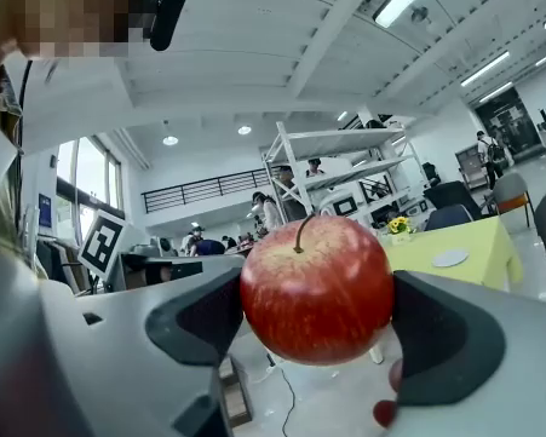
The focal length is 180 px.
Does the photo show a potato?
No
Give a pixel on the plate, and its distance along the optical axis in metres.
<450, 257>, 0.54m
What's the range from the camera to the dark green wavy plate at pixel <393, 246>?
Not in frame
